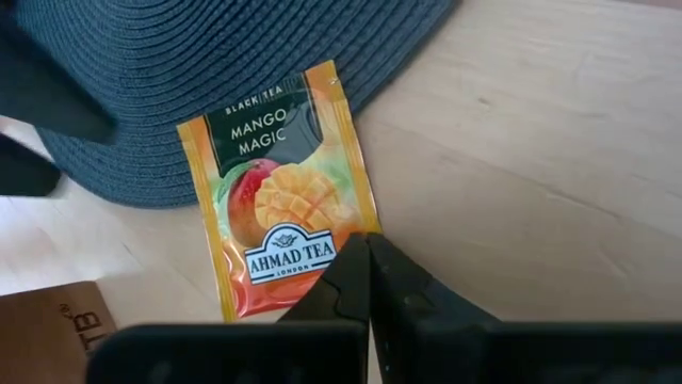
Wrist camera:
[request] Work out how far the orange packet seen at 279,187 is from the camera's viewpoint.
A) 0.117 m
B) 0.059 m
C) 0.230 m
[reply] A
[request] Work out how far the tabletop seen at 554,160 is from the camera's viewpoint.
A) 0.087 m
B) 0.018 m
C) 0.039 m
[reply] A
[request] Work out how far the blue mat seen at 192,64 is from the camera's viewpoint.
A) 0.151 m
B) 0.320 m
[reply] A
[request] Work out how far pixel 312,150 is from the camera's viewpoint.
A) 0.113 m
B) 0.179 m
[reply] A
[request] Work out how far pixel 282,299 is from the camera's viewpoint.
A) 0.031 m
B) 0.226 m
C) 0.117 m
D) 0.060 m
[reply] C
